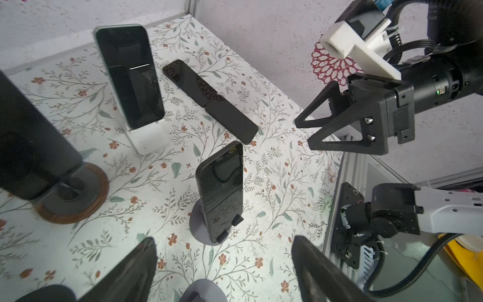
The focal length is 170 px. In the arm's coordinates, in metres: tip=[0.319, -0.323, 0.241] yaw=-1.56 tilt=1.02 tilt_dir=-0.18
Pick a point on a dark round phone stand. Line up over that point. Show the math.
Dark round phone stand: pixel (200, 233)
Where the gripper would land: (182, 252)
Gap right in the image ≈ 0.027 m
Gap up in the image ≈ 0.030 m
Image right, in the arm's axes = (cos(yaw), sin(yaw)) = (cos(-1.56), sin(-1.56)) = (0.011, -1.000)
Image up, in the arm's axes = (-sin(yaw), cos(yaw)) = (1.000, 0.011)
Move = gap right · image right + gap up · image up = 0.027 · (0.011, -1.000) + 0.030 · (1.000, 0.011) = (0.030, -0.027) m
New position = tip + move = (0.319, -0.323) + (0.030, -0.027) = (0.349, -0.350) m
Distance to move = √(0.030² + (-0.027)²) = 0.040 m
Lined up to begin with (within 0.02 m)? 0.040 ≥ 0.02, so no
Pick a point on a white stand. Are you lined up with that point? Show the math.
White stand: pixel (150, 137)
Where the gripper would land: (182, 252)
Gap right in the image ≈ -0.093 m
Gap up in the image ≈ 0.196 m
Image right, in the arm's axes = (cos(yaw), sin(yaw)) = (cos(-1.56), sin(-1.56)) = (0.011, -1.000)
Image up, in the arm's axes = (-sin(yaw), cos(yaw)) = (1.000, 0.011)
Move = gap right · image right + gap up · image up = -0.093 · (0.011, -1.000) + 0.196 · (1.000, 0.011) = (0.195, 0.095) m
New position = tip + move = (0.319, -0.323) + (0.195, 0.095) = (0.514, -0.228) m
Distance to move = √(0.195² + 0.095²) = 0.217 m
Lined up (within 0.02 m)? 0.217 ≥ 0.02, so no
